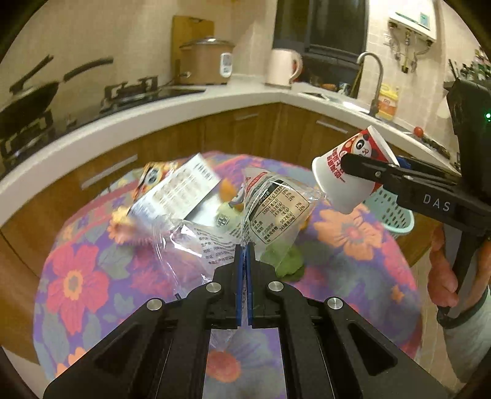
The orange peel sits 26 centimetres from the camera.
Between the milk carton and the snack packet, the one that lies farther from the camera is the snack packet.
To grasp the milk carton, the gripper must open about 5 centimetres.
